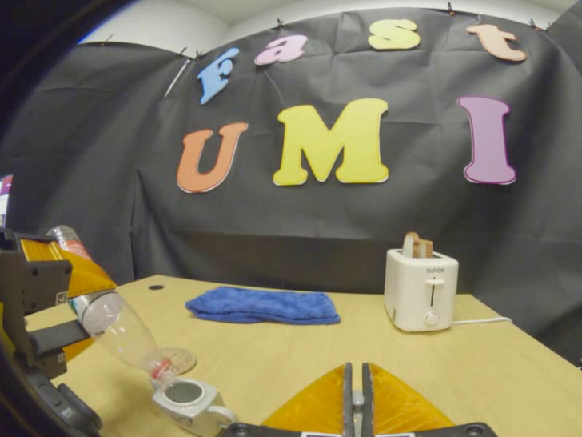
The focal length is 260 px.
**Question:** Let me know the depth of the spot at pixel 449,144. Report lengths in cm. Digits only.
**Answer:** 63.3

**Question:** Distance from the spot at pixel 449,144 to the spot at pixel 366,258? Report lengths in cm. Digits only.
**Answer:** 45.9

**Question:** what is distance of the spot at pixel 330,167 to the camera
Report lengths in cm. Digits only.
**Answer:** 80.3

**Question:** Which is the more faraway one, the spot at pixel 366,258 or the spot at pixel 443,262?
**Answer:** spot at pixel 366,258

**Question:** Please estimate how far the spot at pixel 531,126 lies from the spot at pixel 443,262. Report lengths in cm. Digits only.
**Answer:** 60.6

